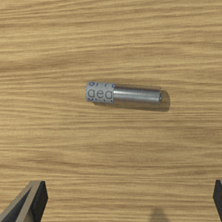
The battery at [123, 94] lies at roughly 7.2 inches from the camera.
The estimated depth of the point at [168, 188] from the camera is 7.5 inches.
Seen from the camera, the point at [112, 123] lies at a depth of 7.9 inches.
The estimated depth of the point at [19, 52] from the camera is 8.5 inches.
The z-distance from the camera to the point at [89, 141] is 8.1 inches.
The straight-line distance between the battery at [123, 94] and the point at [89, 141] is 1.8 inches.
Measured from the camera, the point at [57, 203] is 8.3 inches away.
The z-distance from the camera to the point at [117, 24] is 7.8 inches.
